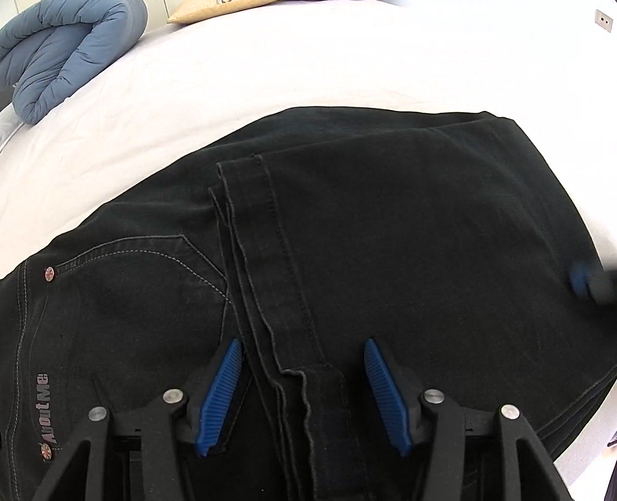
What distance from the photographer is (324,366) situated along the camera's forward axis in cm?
11.1

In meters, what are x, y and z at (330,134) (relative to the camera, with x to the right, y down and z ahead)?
(0.016, -0.079, 0.173)

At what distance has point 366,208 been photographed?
5.85 inches

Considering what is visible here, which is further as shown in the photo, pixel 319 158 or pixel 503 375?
pixel 319 158

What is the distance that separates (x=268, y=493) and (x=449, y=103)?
357mm

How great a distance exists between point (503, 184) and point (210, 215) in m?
0.205

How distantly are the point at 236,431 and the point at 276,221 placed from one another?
10.9cm

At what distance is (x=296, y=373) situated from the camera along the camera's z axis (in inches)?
4.30

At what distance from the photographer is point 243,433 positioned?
0.104m

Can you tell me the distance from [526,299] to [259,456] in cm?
17.5

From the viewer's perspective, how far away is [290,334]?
12.0 centimetres

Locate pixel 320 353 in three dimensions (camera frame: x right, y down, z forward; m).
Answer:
(0.005, 0.045, 0.115)

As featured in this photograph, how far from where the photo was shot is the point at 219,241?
145mm

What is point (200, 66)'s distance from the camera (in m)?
0.333

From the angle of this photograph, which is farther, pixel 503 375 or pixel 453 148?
pixel 453 148

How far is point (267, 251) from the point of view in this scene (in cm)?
13.9
